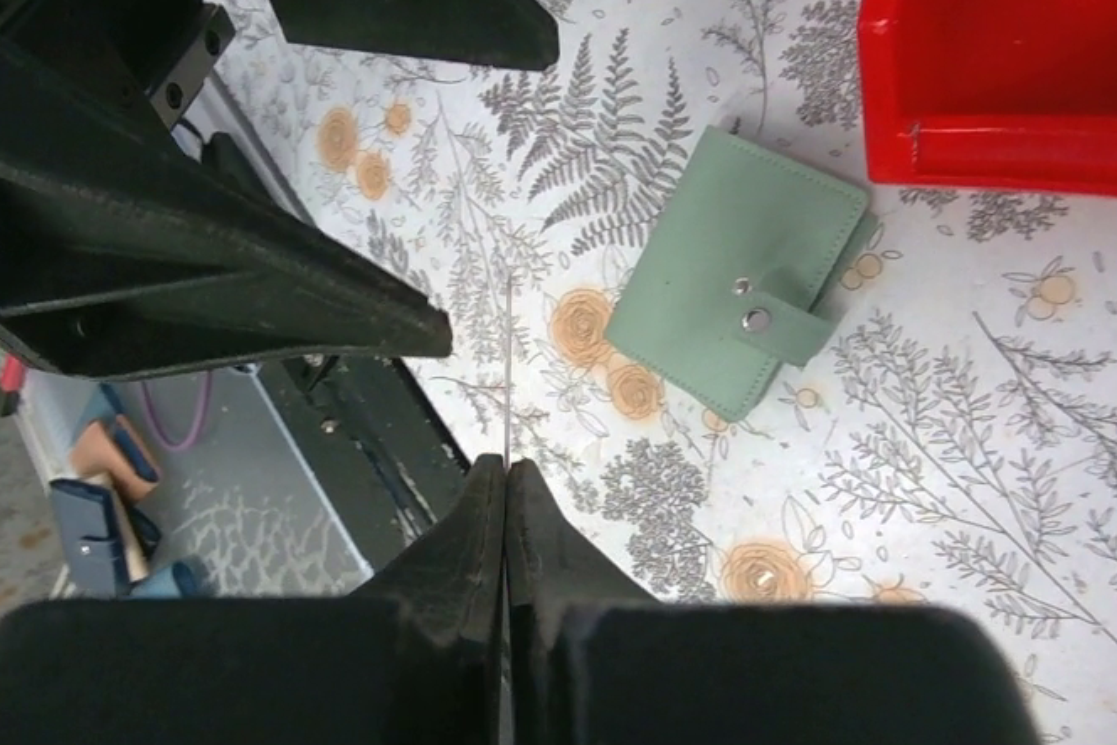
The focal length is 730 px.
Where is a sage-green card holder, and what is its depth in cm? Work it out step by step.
Position in the image: (766, 224)
Endpoints: (689, 390), (800, 163)
Span in pixels = √((800 - 689)² + (390 - 163)²) = 253 px
True span ≈ 10.2 cm
Distance = focal length × true span / span in pixels = 730 × 10.2 / 253 = 29.4 cm
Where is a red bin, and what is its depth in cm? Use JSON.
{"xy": [1038, 64], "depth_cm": 24.2}
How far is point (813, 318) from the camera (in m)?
0.28
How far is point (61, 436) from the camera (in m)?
0.80
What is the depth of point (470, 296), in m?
0.41
